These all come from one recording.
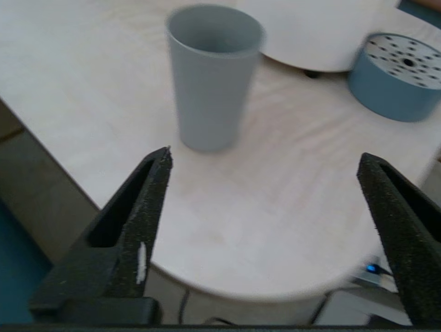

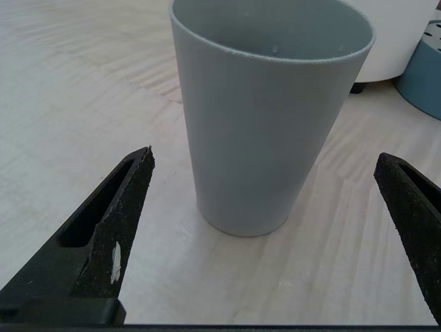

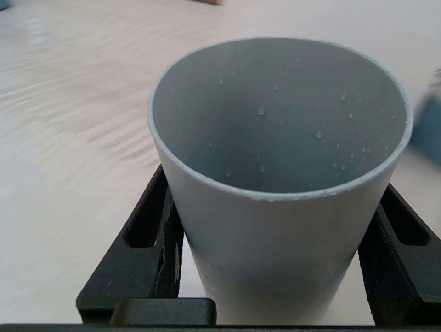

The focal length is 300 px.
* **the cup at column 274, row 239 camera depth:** 7 cm
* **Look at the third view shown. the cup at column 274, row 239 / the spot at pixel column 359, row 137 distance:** 6 cm
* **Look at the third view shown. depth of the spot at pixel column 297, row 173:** 14 cm
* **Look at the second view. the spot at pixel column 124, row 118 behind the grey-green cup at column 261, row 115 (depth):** 16 cm
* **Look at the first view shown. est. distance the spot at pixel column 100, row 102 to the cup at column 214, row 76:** 18 cm
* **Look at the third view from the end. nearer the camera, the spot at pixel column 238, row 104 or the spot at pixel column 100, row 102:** the spot at pixel column 238, row 104
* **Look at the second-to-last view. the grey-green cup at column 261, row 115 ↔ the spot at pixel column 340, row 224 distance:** 12 cm
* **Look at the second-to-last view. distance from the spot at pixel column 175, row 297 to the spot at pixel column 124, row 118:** 17 cm
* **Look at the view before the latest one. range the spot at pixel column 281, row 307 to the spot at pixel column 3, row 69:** 35 cm
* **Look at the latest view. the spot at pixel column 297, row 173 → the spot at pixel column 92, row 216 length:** 15 cm
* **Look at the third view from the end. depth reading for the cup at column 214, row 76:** 23 cm
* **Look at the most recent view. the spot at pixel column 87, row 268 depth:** 18 cm
